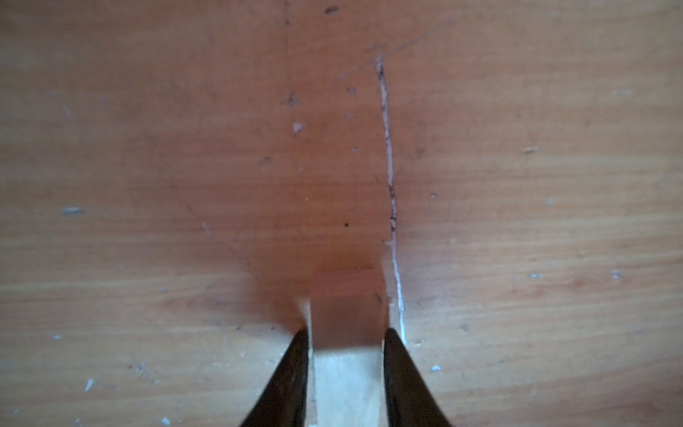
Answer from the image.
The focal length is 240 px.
how far away is the point at [571, 205] from the camera in this shot
(Unit: mm)
approx. 88 mm
Work out how far the point at [151, 25] is from the camera's viewpoint. (Unit: mm)
approx. 62 mm
i need the depth for the point at [249, 204]
(Unit: mm)
approx. 78 mm
What's the depth to the point at [548, 361], in mm?
approx. 112 mm
Report the point-to-point distance between the point at [571, 205] and the point at [93, 14]. (Unit: mm)
approx. 156 mm
What depth would a depth sensor at the camera report for the point at [348, 225], in mm?
approx. 83 mm
What's the distance from my viewpoint to the point at [559, 69], in mm?
approx. 73 mm
